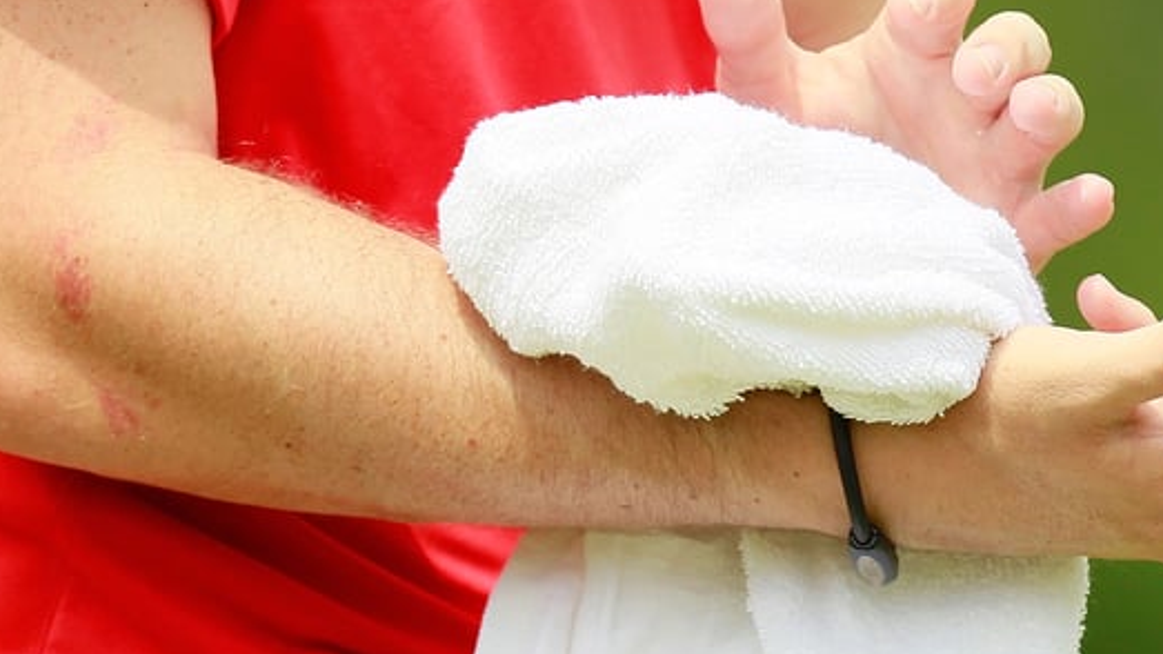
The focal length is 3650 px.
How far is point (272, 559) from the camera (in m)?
1.152
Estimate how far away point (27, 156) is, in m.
1.001
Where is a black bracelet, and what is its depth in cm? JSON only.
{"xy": [861, 523], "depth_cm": 103.5}
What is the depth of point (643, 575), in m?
1.072
